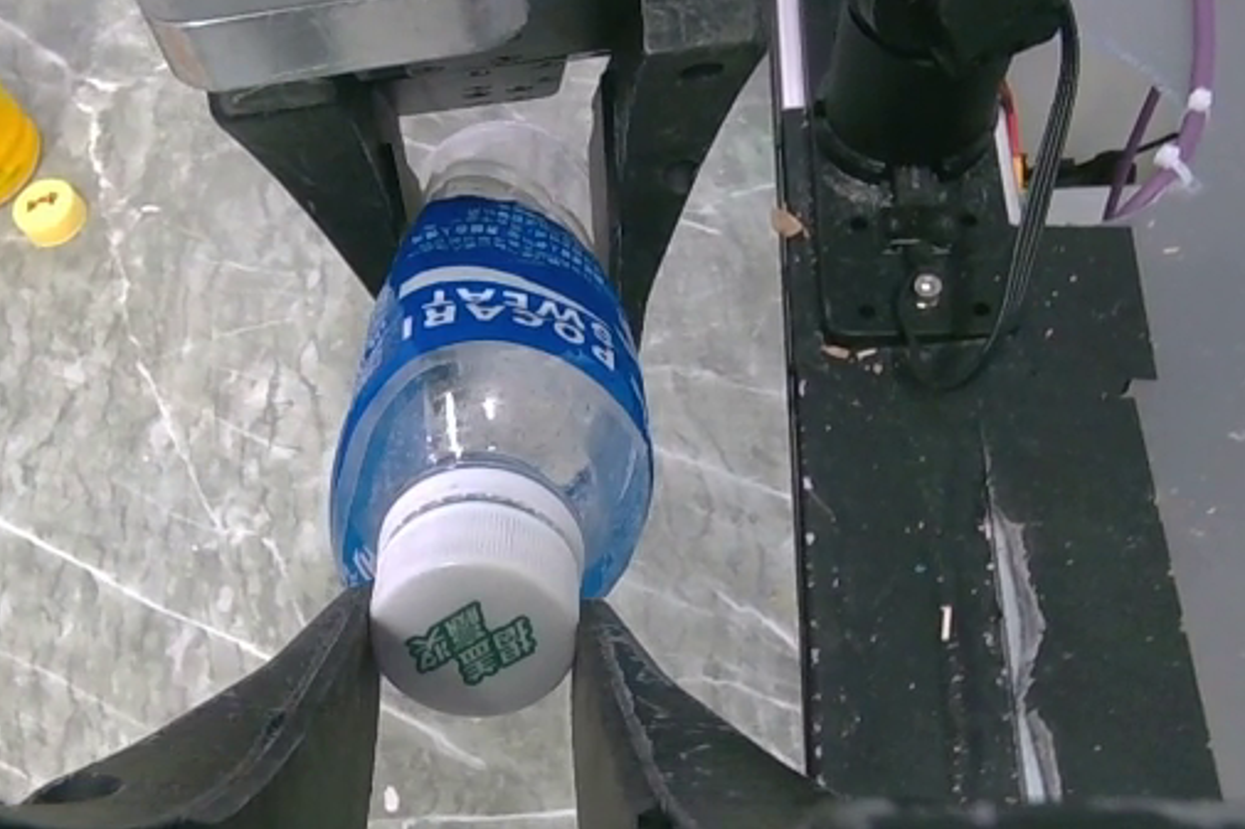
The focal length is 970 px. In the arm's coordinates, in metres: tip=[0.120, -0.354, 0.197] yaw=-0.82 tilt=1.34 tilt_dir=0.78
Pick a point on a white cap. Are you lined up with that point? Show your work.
White cap: pixel (479, 546)
Where the gripper would land if lowered vertically: (483, 619)
Error right in the image ~ 0.004 m
Error up in the image ~ 0.002 m
Image right, in the arm's axes = (cos(yaw), sin(yaw)) = (cos(-0.82), sin(-0.82)) = (0.682, -0.731)
Image up, in the arm's axes = (-sin(yaw), cos(yaw)) = (0.731, 0.682)
Move = error right * image right + error up * image up = 0.004 * (0.682, -0.731) + 0.002 * (0.731, 0.682) = (0.004, -0.002) m
New position = tip + move = (0.120, -0.354) + (0.004, -0.002) = (0.124, -0.356) m
Distance to move = sqrt(0.004**2 + (-0.002)**2) = 0.004 m
Lined up (within 0.02 m)? 0.004 < 0.02, so yes
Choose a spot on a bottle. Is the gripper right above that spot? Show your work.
Bottle: pixel (489, 499)
Where the gripper would land if lowered vertically: (483, 619)
Error right in the image ~ 0.005 m
Error up in the image ~ 0.009 m
Image right, in the arm's axes = (cos(yaw), sin(yaw)) = (cos(-0.82), sin(-0.82)) = (0.682, -0.731)
Image up, in the arm's axes = (-sin(yaw), cos(yaw)) = (0.731, 0.682)
Move = error right * image right + error up * image up = 0.005 * (0.682, -0.731) + 0.009 * (0.731, 0.682) = (0.010, 0.002) m
New position = tip + move = (0.120, -0.354) + (0.010, 0.002) = (0.130, -0.352) m
Distance to move = sqrt(0.010**2 + 0.002**2) = 0.010 m
Lined up (within 0.02 m)? 0.010 < 0.02, so yes
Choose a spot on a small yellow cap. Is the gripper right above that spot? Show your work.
Small yellow cap: pixel (50, 213)
Where the gripper would land if lowered vertically: (483, 619)
Error right in the image ~ -0.237 m
Error up in the image ~ 0.258 m
Image right, in the arm's axes = (cos(yaw), sin(yaw)) = (cos(-0.82), sin(-0.82)) = (0.682, -0.731)
Image up, in the arm's axes = (-sin(yaw), cos(yaw)) = (0.731, 0.682)
Move = error right * image right + error up * image up = -0.237 * (0.682, -0.731) + 0.258 * (0.731, 0.682) = (0.027, 0.349) m
New position = tip + move = (0.120, -0.354) + (0.027, 0.349) = (0.147, -0.005) m
Distance to move = sqrt(0.027**2 + 0.349**2) = 0.350 m
Lined up (within 0.02 m)? 0.350 >= 0.02, so no
